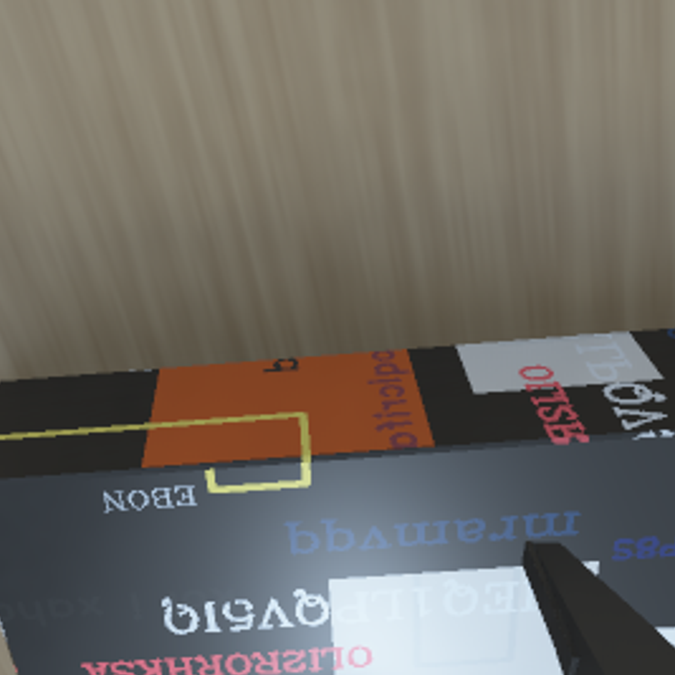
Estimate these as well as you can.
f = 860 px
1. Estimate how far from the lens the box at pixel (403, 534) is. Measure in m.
0.173 meters
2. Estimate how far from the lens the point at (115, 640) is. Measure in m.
0.182 meters
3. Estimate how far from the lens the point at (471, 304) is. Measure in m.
0.190 meters
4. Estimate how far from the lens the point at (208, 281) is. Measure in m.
0.182 meters
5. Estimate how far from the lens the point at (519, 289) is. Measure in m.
0.189 meters
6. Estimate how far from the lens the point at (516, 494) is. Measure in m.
0.169 meters
